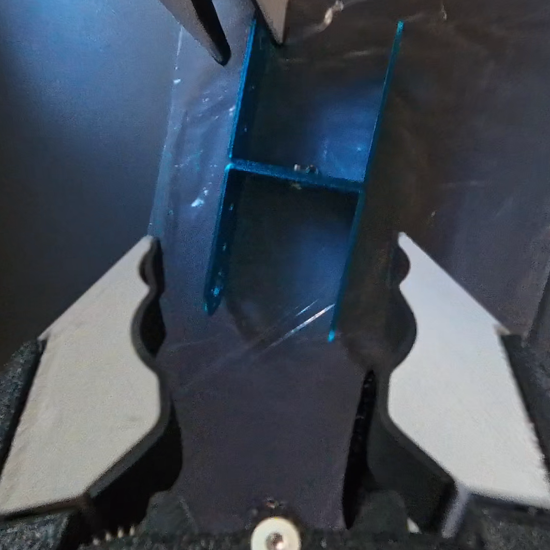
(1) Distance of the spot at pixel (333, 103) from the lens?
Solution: 7 inches
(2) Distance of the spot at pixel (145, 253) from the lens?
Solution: 5 inches
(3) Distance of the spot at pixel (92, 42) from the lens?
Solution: 8 inches
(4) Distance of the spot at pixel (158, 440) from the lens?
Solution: 3 inches
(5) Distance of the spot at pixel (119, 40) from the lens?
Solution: 8 inches
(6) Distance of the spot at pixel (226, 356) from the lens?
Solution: 8 inches
